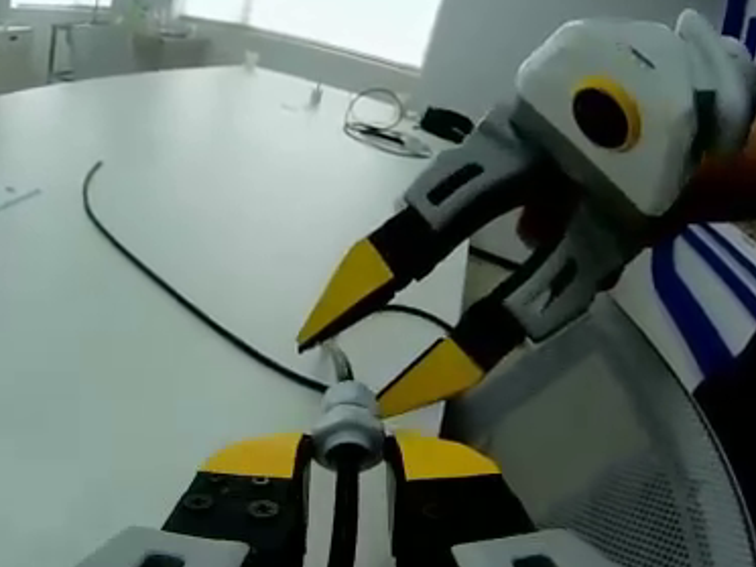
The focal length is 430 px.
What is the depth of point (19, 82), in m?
2.71
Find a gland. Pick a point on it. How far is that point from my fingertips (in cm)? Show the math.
Where the fingertips would meet: pixel (357, 444), depth ~ 11.6 cm
Gland: pixel (344, 417), depth ~ 11.4 cm
Forward = object depth - fingertip depth = 11.4 - 11.6 = -0.2 cm
Right of the fingertips ~ -0.4 cm
Down from the fingertips ~ -1.0 cm
Straight-line distance = sqrt(forward**2 + right**2 + down**2) = sqrt((-0.2)**2 + (-0.4)**2 + (-1.0)**2) = 1.1 cm
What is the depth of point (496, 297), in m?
0.16
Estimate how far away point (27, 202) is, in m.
0.46
